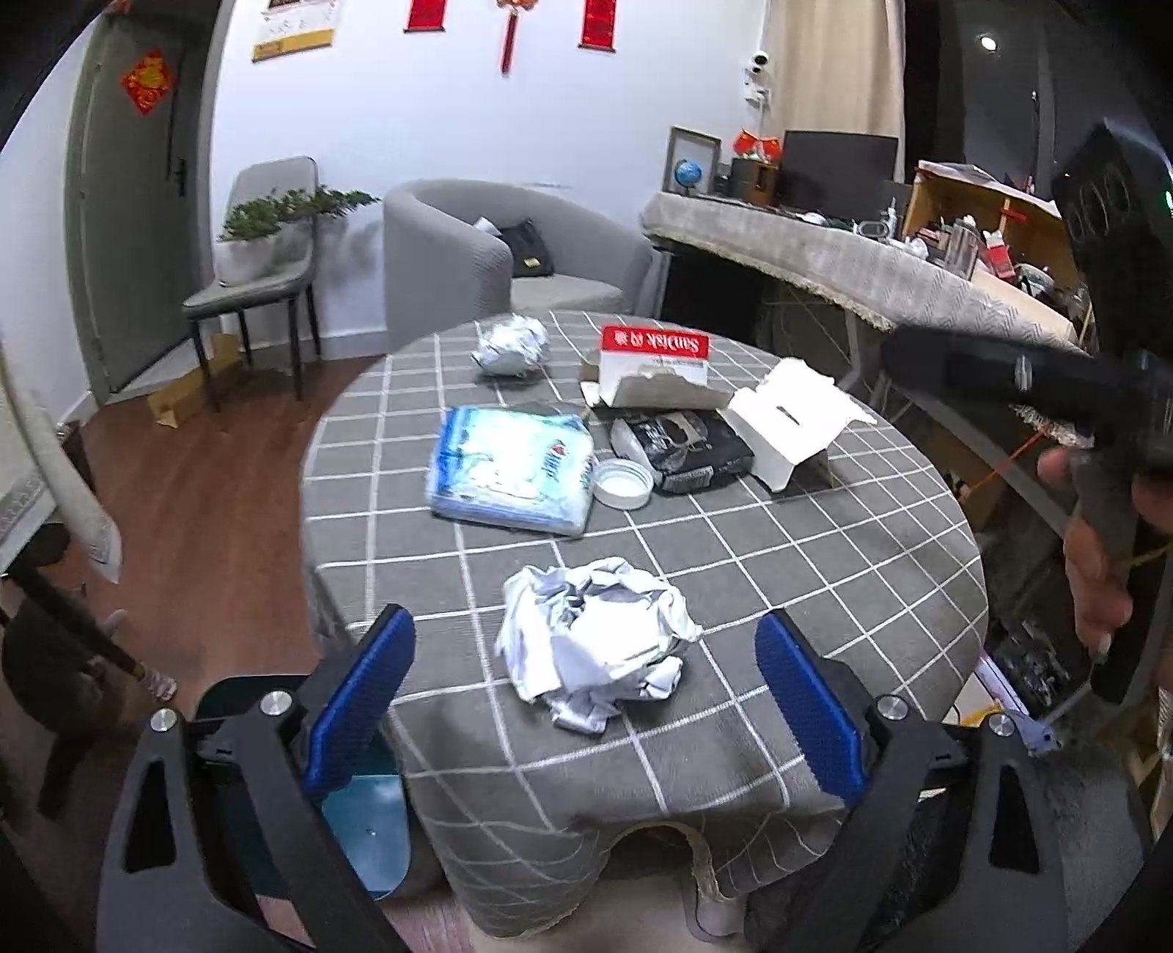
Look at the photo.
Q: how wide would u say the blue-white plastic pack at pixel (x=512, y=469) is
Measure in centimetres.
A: Probably around 7.7 cm.
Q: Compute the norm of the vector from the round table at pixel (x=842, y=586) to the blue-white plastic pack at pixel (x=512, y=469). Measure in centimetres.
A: Somewhere around 17.3 cm.
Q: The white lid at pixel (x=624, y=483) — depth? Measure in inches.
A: 9.1 in, roughly.
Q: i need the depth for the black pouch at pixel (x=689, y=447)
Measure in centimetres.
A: That's 23.9 cm.
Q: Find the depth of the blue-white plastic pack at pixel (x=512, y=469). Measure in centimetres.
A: Around 20.2 cm.
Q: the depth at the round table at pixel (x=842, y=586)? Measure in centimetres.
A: 19.6 cm or so.
